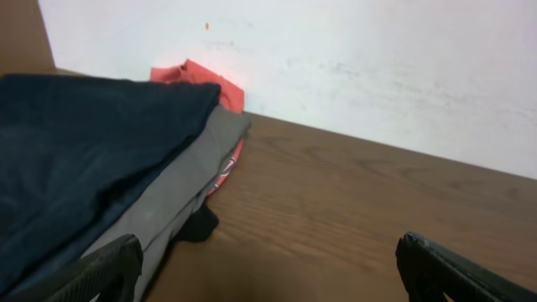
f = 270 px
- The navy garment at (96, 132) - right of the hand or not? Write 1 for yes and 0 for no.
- 0
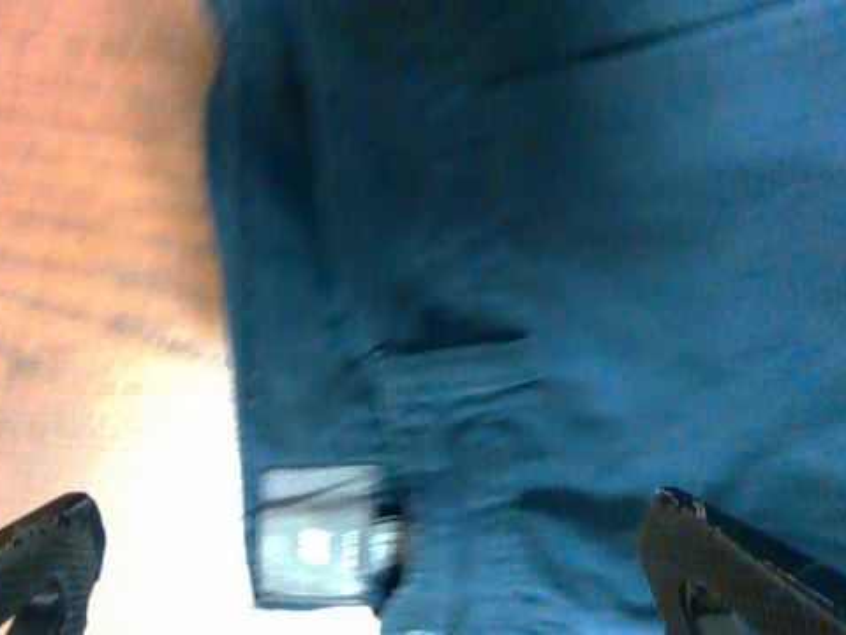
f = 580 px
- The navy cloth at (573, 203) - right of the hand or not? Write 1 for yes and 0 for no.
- 1
